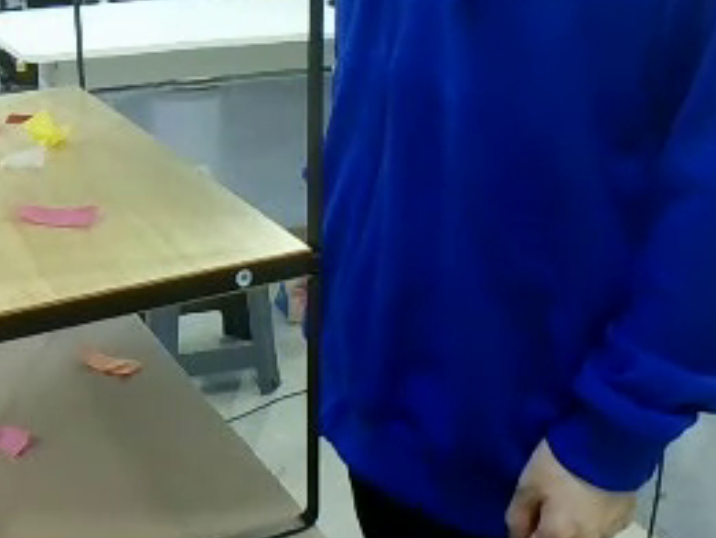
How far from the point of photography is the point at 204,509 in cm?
53.5

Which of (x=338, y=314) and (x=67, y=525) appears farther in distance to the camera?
(x=338, y=314)

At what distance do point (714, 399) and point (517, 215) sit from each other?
15.8 centimetres

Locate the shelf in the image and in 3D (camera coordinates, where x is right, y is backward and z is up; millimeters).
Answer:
[42,218], at (-163, -492, 28)

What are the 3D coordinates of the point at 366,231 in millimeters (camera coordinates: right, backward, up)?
(6, -685, 26)

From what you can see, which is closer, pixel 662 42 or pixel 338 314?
pixel 662 42

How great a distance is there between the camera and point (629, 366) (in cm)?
53.5

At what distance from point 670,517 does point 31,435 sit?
1.578 m

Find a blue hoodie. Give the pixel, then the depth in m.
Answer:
(604,64), 0.525 m

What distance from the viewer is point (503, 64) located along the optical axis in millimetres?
552

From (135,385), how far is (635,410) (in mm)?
331

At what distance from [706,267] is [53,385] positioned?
42.6 centimetres

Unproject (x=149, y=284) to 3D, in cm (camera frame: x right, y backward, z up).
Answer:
(-9.1, -42.3, -0.6)

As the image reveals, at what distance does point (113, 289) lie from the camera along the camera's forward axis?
415 millimetres

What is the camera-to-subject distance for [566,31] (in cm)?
52.7

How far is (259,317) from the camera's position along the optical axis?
7.820ft

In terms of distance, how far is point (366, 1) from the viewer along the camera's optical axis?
26.26 inches

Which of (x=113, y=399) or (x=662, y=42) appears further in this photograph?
(x=113, y=399)

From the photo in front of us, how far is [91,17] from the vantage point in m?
2.205
